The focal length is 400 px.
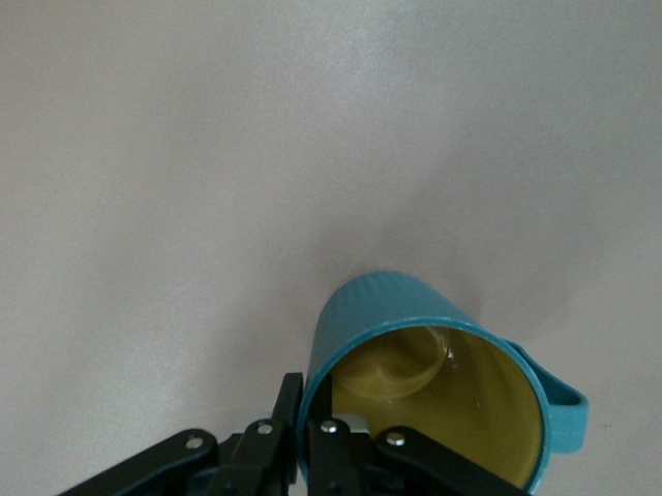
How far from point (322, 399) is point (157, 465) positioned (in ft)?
0.178

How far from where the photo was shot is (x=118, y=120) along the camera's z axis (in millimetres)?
207

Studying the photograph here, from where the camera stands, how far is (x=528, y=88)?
200 mm

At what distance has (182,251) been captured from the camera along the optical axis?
0.217m

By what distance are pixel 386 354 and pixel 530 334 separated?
3.17 inches

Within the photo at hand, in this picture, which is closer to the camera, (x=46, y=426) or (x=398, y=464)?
(x=398, y=464)

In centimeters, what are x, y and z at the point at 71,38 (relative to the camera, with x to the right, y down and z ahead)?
(-13.3, -10.7, 20.1)

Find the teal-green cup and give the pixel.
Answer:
(413, 332)

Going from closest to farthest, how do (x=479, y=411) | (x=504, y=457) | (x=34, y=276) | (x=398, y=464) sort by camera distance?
(x=398, y=464)
(x=504, y=457)
(x=479, y=411)
(x=34, y=276)

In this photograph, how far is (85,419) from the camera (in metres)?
0.237

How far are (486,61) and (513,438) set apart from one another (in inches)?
6.78

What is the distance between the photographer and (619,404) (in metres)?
0.222

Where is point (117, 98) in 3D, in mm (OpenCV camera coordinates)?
(-112, -78, 205)

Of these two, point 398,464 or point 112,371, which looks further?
point 112,371

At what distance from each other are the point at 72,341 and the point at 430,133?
231 mm

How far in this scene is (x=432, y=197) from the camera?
210 millimetres

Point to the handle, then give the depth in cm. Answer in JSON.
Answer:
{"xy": [563, 408], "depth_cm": 13.9}

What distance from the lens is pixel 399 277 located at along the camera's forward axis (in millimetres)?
204

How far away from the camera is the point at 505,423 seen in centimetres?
15.2
